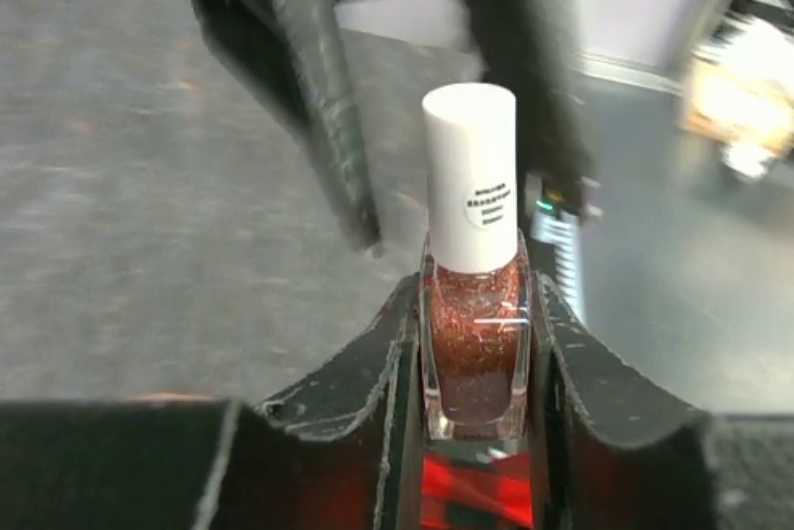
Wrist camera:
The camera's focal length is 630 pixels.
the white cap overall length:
1.3 inches
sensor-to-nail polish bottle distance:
4.3 inches
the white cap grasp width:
0.6 inches
